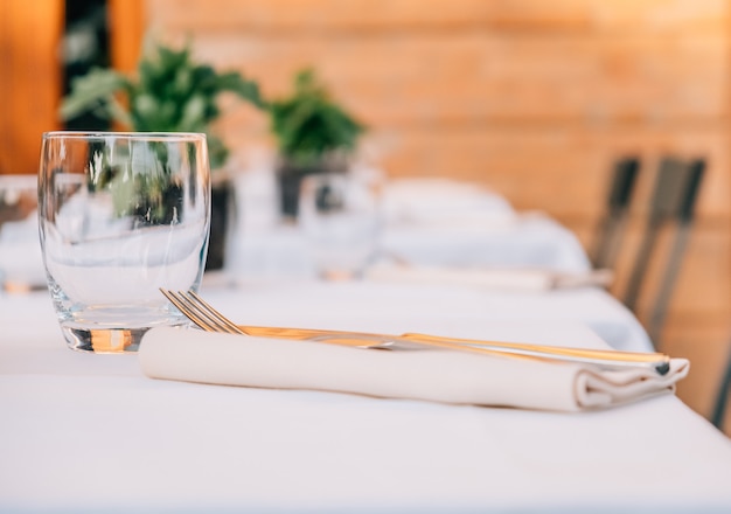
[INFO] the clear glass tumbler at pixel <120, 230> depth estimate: 727 mm.
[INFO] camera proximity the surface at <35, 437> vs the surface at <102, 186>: The surface at <35, 437>.
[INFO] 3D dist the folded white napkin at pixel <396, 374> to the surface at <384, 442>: 48 mm.
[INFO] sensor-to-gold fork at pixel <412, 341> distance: 673 mm.
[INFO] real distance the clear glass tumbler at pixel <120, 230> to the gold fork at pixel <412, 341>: 145 mm.
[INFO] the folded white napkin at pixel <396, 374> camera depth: 643 mm.
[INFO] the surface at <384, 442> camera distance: 601 mm.
